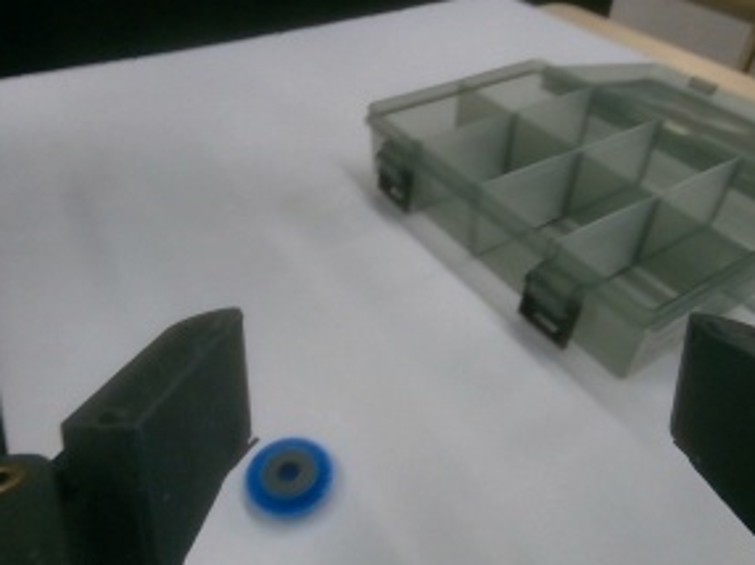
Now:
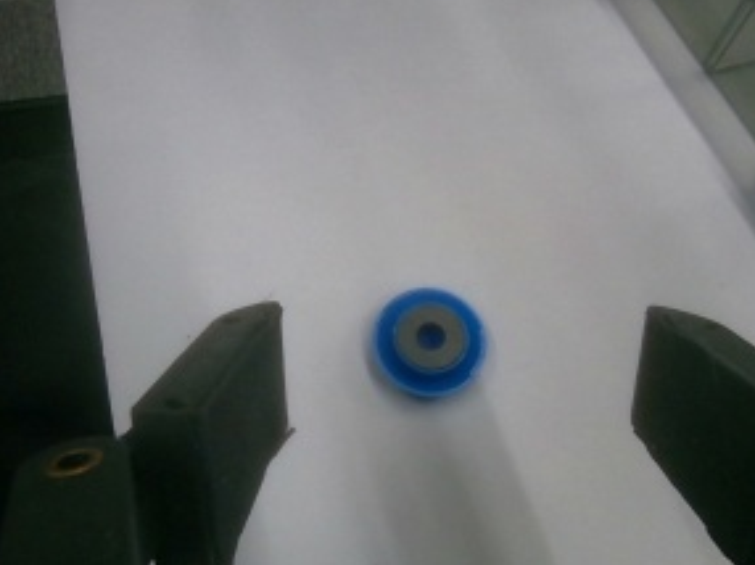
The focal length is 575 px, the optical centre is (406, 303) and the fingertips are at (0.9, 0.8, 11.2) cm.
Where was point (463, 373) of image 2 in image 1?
[315, 494]
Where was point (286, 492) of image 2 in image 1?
out of view
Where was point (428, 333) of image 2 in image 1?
[287, 470]
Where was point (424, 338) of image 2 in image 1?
[283, 473]
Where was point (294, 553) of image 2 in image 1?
out of view
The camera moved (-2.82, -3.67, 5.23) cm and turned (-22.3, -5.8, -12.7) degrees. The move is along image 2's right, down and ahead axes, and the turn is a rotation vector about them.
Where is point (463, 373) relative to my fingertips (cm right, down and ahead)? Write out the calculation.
In image 1: (315, 494)
Lens distortion: small
With the camera's turn undone = (315, 494) rotated by (22.3, 5.8, 12.7) degrees = (363, 247)
Parallax in y = 247 - 373 = -126 px
Pixels from centre = 247 - 303 = -56 px
Depth = (focal length * move down - pixels from centre * move ahead) / parallax = (575 * (-3.67) - (-56) * 5.23) / (-126) = (-2110.25 - (-292.88)) / (-126) = -1817.37 / (-126) = 14.4 cm
Right of the camera = (x - centre x) * depth / focal length = (463 - 406) * 14.4 / 575 = 1.4 cm
Down from the camera = (y - centre y) * depth / focal length = (373 - 303) * 14.4 / 575 = 1.8 cm
From the fingertips = (right, down, depth) - fingertips = (1.4, 1.8, 14.4) - (0.9, 0.8, 11.2) = (0.5, 1.0, 3.2) cm
Between the fingers? no
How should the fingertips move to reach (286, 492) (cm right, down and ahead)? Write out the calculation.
In image 1: out of view, so can't triangulate
Estimated depth ~ 13.7 cm
Right of the camera = (x - centre x) * depth / focal length = (286 - 406) * 13.7 / 575 = -2.9 cm
Down from the camera = (y - centre y) * depth / focal length = (492 - 303) * 13.7 / 575 = 4.5 cm
From the fingertips = (right, down, depth) - fingertips = (-2.9, 4.5, 13.7) - (0.9, 0.8, 11.2) = (-3.8, 3.7, 2.5) cm
Between the fingers? no
